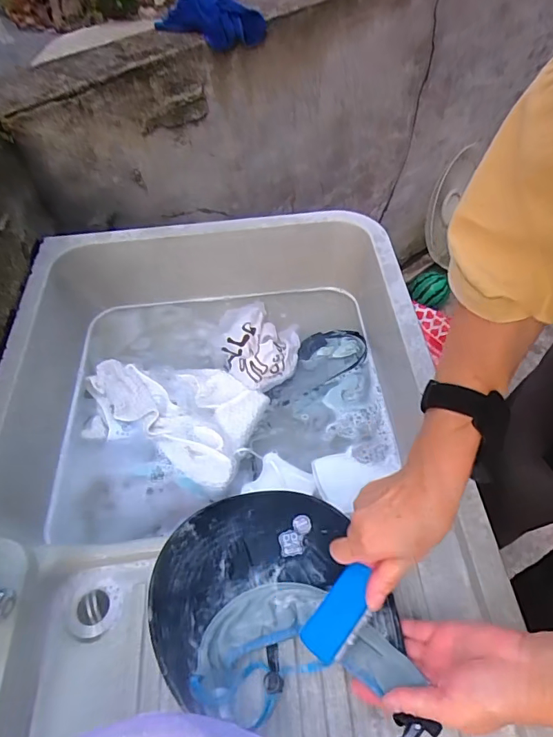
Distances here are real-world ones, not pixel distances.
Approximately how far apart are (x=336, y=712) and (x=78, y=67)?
102.0 cm

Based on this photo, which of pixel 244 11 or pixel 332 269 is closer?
pixel 332 269

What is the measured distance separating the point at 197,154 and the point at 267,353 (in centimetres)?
54.2

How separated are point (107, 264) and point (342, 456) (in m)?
0.52

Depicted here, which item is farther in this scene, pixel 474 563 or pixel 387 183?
pixel 387 183

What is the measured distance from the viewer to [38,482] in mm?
667

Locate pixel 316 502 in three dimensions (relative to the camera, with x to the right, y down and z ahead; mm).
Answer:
(44, 146, 493)

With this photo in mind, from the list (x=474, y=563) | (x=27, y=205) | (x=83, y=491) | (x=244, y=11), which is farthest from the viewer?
(x=244, y=11)

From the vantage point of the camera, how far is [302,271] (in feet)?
2.83

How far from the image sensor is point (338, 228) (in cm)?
80.2

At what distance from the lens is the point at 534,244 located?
314mm

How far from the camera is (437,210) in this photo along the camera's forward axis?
1.94m

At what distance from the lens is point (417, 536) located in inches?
14.34

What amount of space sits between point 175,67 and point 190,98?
0.193 feet

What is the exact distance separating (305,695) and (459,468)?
252 millimetres

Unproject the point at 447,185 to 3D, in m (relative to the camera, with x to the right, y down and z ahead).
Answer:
(0.679, -0.727, 1.845)

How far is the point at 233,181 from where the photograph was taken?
1.14 meters

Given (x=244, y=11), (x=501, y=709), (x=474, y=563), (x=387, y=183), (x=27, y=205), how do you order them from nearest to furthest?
(x=501, y=709) < (x=474, y=563) < (x=27, y=205) < (x=244, y=11) < (x=387, y=183)

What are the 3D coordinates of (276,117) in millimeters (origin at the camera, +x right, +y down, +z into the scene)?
(1, -615, 1154)

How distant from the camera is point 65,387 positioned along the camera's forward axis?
79.9cm

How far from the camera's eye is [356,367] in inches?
30.13

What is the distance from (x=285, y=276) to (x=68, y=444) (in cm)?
47.1

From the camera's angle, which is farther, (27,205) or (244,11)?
(244,11)
